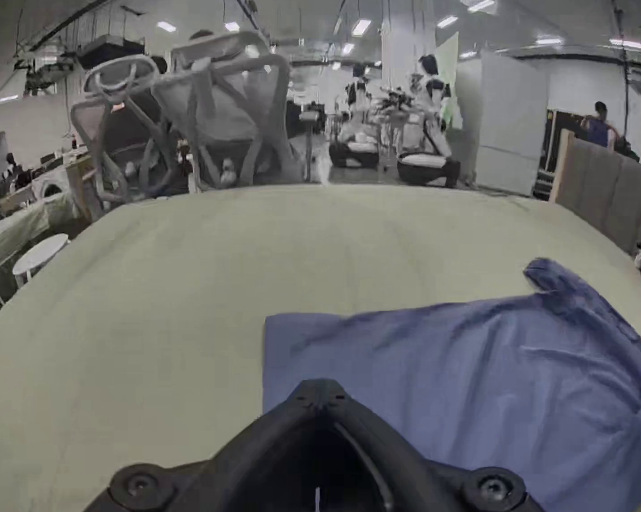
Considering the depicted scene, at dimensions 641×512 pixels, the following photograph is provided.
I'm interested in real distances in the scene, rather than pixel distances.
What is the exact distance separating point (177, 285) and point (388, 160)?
12.329ft

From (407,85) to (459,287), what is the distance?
5790 millimetres

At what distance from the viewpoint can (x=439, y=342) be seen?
0.839 feet

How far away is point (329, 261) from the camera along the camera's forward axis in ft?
1.381

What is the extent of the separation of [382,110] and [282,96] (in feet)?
9.106

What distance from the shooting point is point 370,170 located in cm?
336.1

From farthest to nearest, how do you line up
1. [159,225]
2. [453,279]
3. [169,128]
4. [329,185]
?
[169,128] → [329,185] → [159,225] → [453,279]

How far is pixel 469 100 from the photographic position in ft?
8.093

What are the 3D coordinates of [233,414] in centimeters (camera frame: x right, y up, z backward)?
(-7.9, -14.2, -19.2)

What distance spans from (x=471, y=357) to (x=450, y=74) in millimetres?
3825

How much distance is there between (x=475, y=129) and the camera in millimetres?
2484

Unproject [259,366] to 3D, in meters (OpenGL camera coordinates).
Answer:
(-0.063, -0.113, -0.242)

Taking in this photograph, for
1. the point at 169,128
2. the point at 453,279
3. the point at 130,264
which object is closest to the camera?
the point at 453,279

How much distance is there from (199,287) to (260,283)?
0.096m

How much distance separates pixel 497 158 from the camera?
2.462m

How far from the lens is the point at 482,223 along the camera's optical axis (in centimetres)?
58.6

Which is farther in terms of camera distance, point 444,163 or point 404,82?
point 404,82

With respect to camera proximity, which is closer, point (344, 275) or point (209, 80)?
point (344, 275)

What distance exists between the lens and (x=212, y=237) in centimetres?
51.1

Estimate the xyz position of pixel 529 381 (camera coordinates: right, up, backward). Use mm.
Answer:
(231, -132, -196)

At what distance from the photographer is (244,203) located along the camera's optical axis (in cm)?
70.2

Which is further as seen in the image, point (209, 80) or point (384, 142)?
point (384, 142)

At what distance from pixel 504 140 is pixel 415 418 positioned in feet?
11.083
